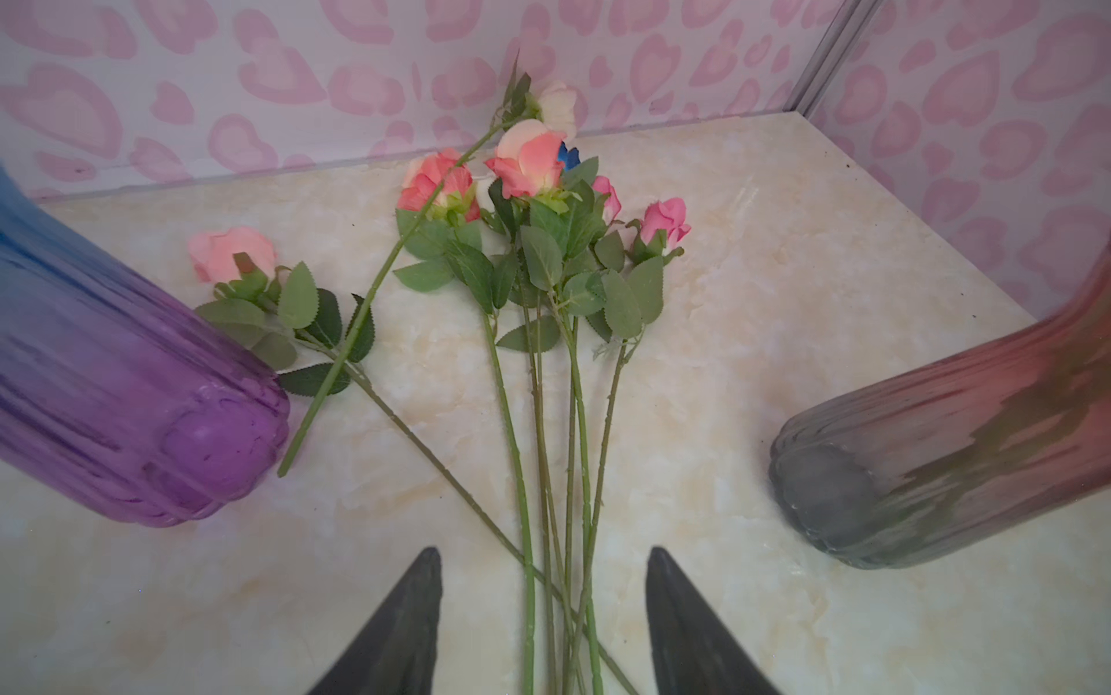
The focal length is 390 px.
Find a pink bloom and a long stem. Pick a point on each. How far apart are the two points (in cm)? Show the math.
Pink bloom: pixel (214, 247), depth ≈ 29.3 cm
Long stem: pixel (379, 278), depth ≈ 31.3 cm
Offset in the image plane ≈ 11.8 cm
Depth offset = 31.3 - 29.3 = 2.0 cm
Straight-line distance = √(offset in the image plane² + depth offset²) = √(11.8² + 2.0²) = 12.0 cm
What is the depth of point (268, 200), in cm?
38.9
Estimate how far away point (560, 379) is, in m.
0.320
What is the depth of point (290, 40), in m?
0.363
